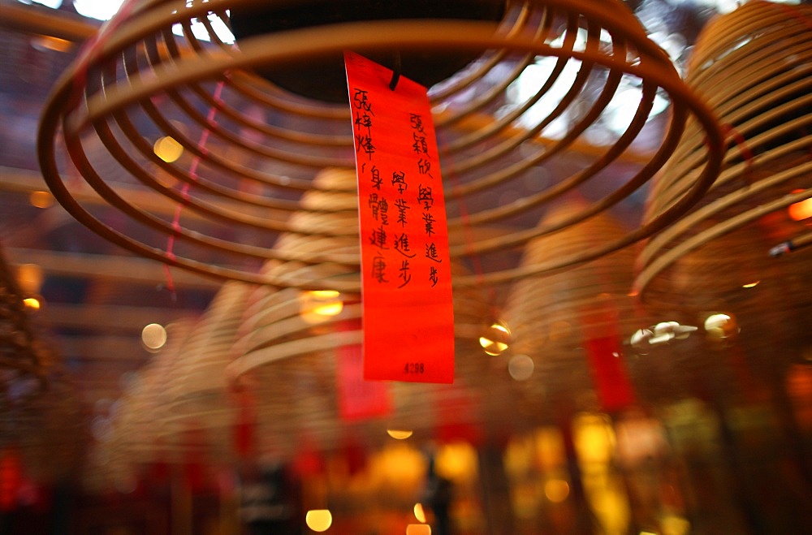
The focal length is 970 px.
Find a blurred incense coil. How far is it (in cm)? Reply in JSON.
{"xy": [571, 308], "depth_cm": 197.0}
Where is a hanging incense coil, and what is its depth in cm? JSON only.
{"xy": [323, 332], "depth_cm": 175.2}
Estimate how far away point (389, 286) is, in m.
1.05
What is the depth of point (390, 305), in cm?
104.3
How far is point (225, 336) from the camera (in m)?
2.36
